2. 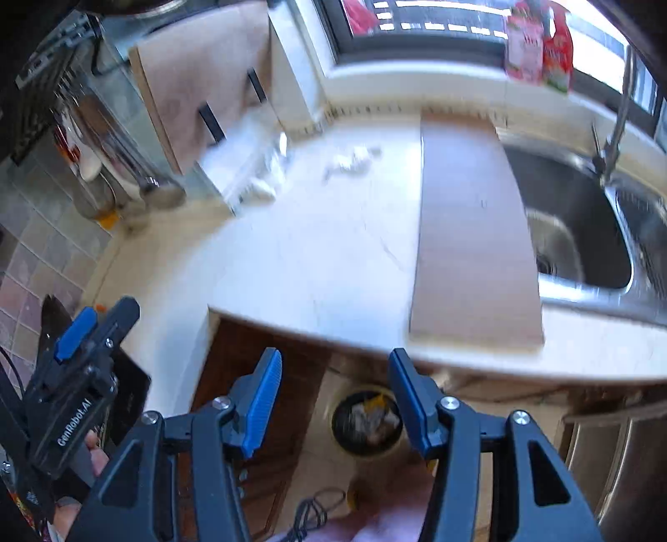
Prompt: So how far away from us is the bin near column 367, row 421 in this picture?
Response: It's 77.9 cm away.

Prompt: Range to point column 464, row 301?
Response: Somewhere near 25.5 cm.

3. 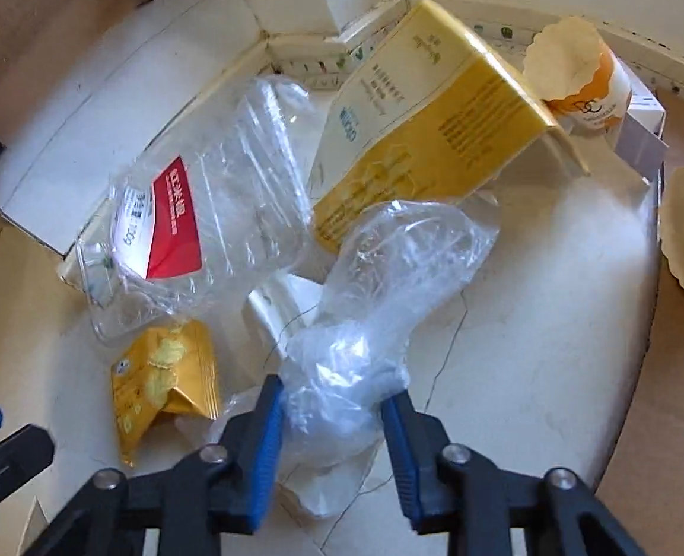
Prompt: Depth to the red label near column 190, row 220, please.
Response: About 16.1 cm.

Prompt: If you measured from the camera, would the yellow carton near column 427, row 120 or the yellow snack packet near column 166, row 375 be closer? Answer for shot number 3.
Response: The yellow carton is the nearer one.

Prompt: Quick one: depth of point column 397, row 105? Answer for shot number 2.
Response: 48.2 cm, roughly.

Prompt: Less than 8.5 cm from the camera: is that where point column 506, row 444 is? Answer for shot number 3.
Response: No.

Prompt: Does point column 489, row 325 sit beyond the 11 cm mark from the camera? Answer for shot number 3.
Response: Yes.

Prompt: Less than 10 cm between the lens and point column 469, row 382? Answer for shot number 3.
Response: No.

